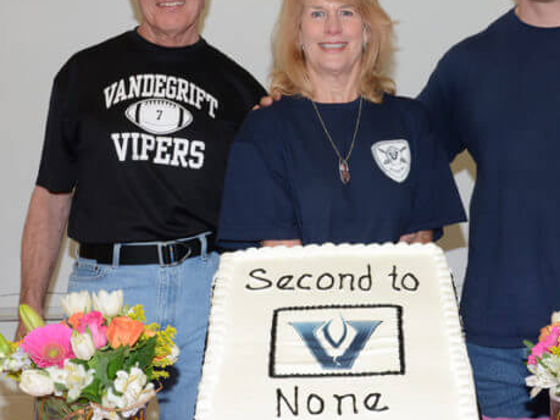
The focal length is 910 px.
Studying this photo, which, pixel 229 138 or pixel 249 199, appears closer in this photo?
pixel 249 199

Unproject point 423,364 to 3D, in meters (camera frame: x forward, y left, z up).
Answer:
(1.59, -0.25, -0.27)

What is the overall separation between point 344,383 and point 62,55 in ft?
8.21

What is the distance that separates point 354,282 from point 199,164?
87 centimetres

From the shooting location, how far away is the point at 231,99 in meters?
2.60

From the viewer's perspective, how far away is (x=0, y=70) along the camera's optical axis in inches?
145

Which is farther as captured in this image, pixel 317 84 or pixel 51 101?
pixel 51 101

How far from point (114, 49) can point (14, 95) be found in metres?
1.19

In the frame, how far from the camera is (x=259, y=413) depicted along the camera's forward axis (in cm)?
152

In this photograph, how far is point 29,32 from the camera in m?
3.67

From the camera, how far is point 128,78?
8.40 ft

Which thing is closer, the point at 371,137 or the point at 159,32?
the point at 371,137

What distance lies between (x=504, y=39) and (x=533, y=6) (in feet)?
0.38

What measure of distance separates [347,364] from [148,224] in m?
1.01

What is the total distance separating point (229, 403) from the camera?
155cm

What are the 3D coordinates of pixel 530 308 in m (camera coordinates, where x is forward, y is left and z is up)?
(2.20, -0.61, -0.24)

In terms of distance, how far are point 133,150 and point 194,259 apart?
0.34 meters

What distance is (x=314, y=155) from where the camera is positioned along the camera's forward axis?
6.93 feet

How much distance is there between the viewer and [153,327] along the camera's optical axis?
169 centimetres

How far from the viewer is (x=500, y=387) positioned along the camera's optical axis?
87.1 inches

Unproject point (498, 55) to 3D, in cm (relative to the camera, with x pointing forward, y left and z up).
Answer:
(239, -58, 41)
